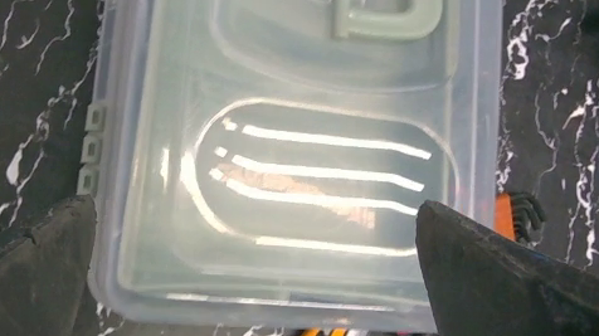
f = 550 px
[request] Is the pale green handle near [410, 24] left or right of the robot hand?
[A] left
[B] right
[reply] [B]
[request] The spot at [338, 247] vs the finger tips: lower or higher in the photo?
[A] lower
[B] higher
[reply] [A]
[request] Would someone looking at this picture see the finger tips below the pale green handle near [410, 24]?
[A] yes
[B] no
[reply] [A]
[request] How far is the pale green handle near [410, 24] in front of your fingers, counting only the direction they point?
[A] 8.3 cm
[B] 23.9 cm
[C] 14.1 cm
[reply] [C]
